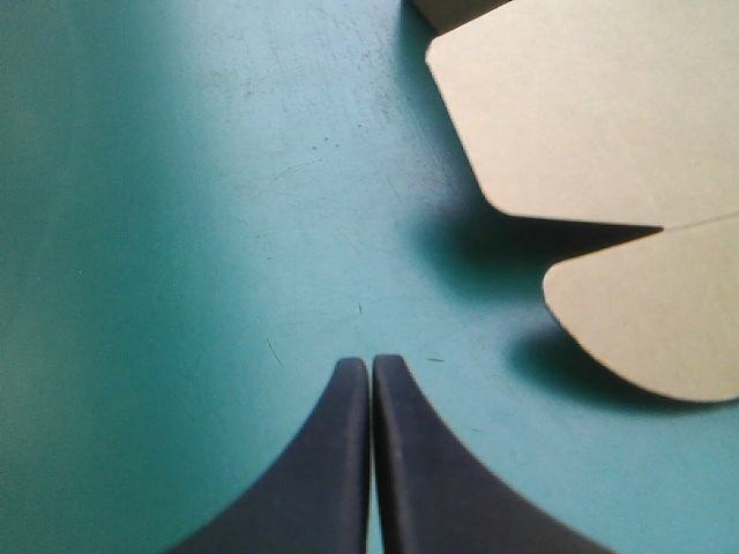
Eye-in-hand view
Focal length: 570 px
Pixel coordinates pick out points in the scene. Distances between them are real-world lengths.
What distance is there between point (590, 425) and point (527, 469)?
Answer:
4.2 cm.
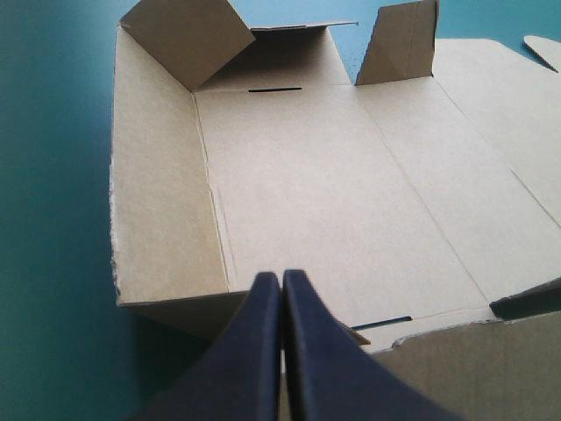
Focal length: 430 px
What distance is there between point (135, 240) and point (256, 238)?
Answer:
11.4 cm.
